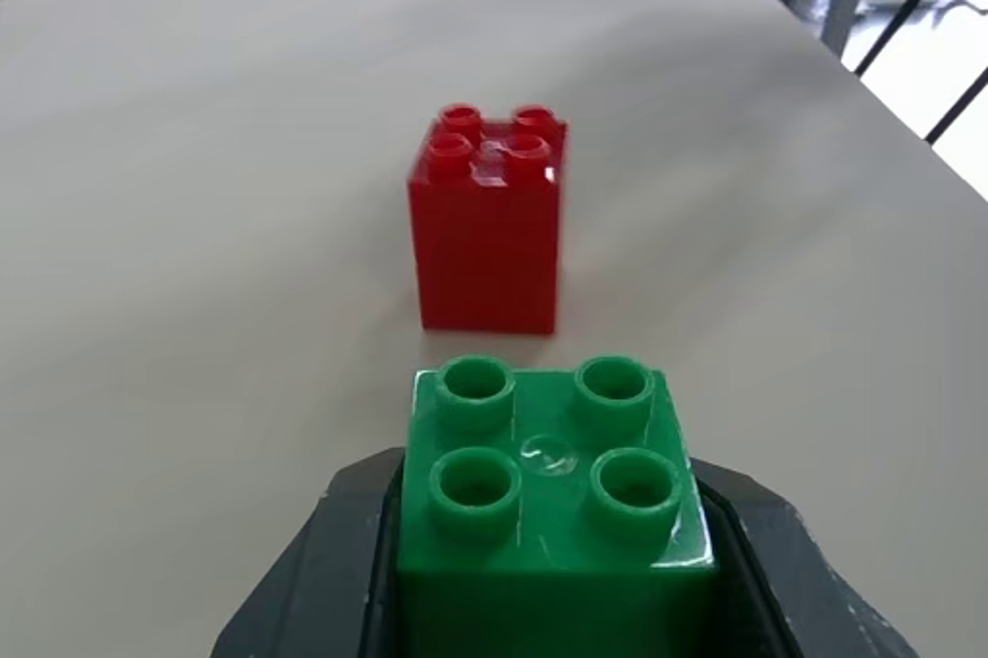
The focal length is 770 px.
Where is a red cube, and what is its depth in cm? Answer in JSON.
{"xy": [487, 176], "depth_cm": 16.4}
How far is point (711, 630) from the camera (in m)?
0.073
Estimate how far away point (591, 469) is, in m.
0.073
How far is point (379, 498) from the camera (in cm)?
7.5
